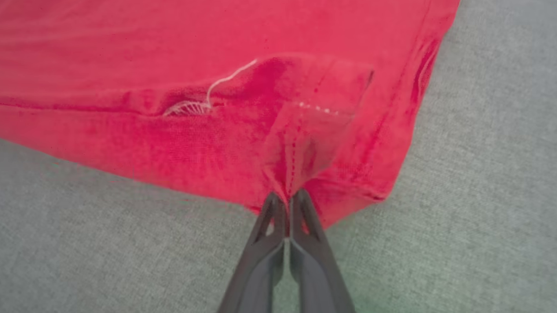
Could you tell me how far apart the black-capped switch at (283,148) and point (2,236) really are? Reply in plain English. No black-capped switch in view, so I can't say.
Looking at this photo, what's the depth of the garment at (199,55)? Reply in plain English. The depth of the garment at (199,55) is 17.7 centimetres.
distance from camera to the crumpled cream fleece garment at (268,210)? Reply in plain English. I don't see the crumpled cream fleece garment anywhere in the frame.
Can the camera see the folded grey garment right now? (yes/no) No.
